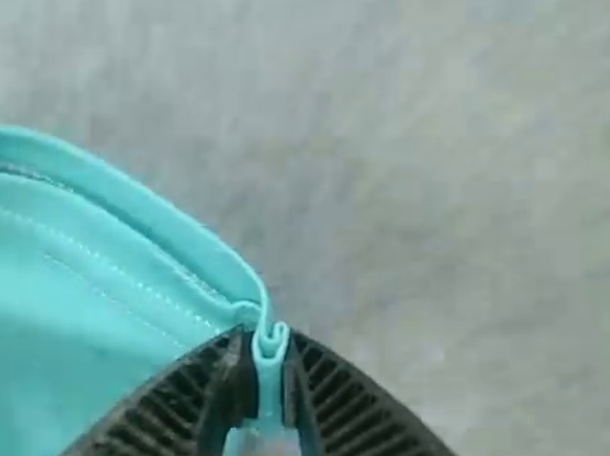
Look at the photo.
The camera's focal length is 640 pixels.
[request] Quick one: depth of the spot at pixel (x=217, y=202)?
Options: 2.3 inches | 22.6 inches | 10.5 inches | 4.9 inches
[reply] 10.5 inches
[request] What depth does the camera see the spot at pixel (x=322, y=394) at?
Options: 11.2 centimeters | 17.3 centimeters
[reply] 11.2 centimeters
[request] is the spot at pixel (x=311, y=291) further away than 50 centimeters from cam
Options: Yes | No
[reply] No
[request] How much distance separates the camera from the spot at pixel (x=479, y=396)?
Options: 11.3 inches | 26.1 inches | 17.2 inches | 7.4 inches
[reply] 11.3 inches
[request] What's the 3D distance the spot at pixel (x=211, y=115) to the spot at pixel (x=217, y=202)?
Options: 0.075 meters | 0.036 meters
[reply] 0.036 meters
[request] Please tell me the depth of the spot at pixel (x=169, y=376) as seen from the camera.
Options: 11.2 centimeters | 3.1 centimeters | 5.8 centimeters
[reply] 11.2 centimeters
